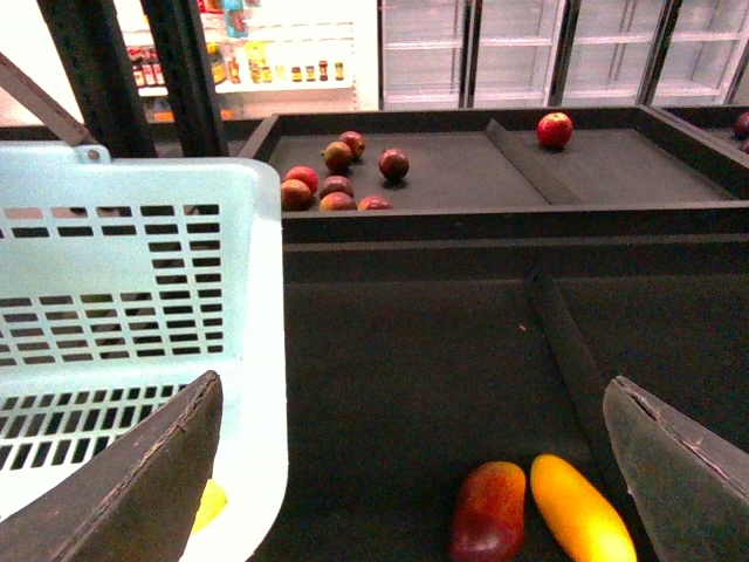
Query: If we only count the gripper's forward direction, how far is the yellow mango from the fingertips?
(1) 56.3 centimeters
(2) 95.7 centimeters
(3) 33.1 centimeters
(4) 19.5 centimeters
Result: (4)
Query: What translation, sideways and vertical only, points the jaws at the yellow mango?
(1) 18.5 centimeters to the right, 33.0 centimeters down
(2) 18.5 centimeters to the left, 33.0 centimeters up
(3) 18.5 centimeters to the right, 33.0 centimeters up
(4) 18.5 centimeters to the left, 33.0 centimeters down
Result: (1)
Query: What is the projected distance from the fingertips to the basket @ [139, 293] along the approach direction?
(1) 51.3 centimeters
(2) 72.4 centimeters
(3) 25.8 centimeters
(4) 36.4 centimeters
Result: (3)
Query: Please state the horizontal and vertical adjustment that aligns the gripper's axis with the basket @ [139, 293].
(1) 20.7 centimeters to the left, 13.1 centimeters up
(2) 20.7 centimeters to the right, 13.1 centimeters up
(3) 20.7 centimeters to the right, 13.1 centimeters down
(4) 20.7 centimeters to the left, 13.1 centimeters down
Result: (4)
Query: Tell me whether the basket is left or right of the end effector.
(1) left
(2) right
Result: (1)
